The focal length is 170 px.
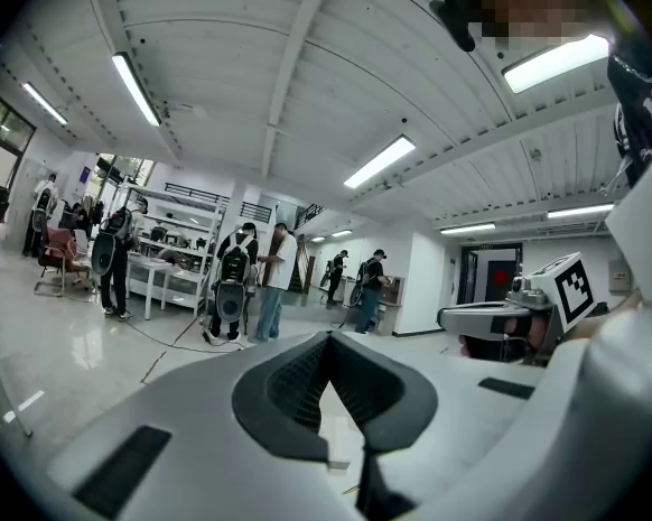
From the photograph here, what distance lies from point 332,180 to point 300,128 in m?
1.366

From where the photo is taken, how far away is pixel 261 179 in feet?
10.476

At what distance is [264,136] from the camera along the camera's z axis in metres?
2.089

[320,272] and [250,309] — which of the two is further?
[320,272]

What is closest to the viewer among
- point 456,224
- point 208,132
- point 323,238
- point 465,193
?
point 208,132

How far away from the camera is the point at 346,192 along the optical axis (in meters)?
3.493

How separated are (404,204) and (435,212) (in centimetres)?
81.0

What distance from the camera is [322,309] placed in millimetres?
3833

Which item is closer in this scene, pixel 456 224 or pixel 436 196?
pixel 436 196

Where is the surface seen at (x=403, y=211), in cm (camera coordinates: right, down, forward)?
(187.4, -117.4, 373.0)

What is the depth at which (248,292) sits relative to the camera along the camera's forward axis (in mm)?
2304

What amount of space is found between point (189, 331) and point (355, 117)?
341.5 centimetres

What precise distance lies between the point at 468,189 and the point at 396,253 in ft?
6.933

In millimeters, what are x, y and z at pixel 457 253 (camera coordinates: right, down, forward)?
(4091, -163, 4462)

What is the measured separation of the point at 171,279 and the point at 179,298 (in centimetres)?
108.4

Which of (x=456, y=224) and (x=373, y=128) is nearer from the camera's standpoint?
(x=373, y=128)

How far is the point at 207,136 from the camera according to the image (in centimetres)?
207.4

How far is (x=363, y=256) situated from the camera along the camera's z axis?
4.915m

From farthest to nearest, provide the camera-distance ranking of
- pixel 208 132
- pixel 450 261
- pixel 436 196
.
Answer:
pixel 450 261 > pixel 436 196 > pixel 208 132

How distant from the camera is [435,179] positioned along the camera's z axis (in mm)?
2296

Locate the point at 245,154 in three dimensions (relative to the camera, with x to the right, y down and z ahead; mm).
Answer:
(-1484, -1948, 2597)

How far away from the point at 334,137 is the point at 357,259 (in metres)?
3.651

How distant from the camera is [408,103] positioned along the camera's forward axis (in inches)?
47.37
